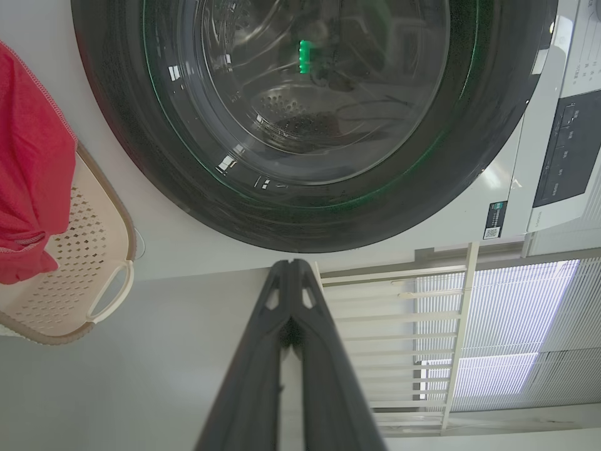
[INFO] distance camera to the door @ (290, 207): 42 centimeters
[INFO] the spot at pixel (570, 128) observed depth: 39 centimeters
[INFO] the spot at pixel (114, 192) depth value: 44 centimeters
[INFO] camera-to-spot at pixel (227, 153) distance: 43 centimeters
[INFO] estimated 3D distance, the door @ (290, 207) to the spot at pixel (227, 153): 12 centimeters
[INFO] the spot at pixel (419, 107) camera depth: 37 centimeters
